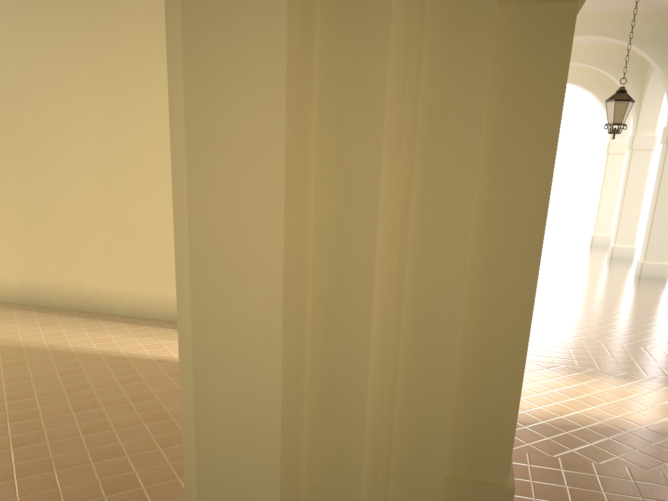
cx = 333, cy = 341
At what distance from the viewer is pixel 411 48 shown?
248 centimetres

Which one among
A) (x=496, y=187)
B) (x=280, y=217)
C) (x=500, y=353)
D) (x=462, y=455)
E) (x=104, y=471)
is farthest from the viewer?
(x=104, y=471)

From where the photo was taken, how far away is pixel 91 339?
335 inches

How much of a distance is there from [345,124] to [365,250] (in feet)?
1.51

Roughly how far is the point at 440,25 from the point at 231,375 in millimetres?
1857

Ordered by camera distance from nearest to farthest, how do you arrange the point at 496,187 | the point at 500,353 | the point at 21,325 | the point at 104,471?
the point at 496,187
the point at 500,353
the point at 104,471
the point at 21,325

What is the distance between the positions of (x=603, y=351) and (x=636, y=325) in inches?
88.9

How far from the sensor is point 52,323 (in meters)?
9.22

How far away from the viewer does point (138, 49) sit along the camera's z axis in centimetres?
854

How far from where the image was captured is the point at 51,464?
16.5 ft

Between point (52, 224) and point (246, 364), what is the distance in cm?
911

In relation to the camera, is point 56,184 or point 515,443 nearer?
point 515,443

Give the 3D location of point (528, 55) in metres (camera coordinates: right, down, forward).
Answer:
(1.16, -1.71, 3.42)

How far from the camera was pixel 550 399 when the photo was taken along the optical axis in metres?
6.98

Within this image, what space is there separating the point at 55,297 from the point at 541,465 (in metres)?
8.58

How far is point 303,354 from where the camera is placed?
230 centimetres

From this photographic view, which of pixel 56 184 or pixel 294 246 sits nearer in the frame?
pixel 294 246

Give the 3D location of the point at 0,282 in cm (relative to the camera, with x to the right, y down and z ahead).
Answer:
(-603, -108, 1033)

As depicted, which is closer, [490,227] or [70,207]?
[490,227]

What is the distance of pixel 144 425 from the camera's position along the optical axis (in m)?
5.85

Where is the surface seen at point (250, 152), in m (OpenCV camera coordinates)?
(-0.27, -0.61, 1.85)

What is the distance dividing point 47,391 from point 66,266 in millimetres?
4051

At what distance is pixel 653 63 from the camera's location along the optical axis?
14738 millimetres
